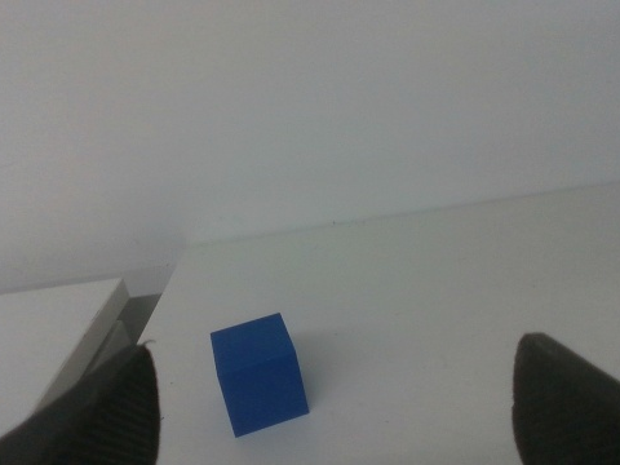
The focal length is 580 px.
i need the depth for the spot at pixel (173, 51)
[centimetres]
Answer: 57.4 cm
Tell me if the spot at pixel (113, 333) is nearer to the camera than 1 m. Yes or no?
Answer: yes
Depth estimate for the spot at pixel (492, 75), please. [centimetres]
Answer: 57.1 cm
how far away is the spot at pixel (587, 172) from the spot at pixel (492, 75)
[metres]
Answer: 0.150 m
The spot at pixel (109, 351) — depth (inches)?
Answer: 22.5 in
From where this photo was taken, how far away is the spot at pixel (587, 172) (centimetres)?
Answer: 61.2 cm
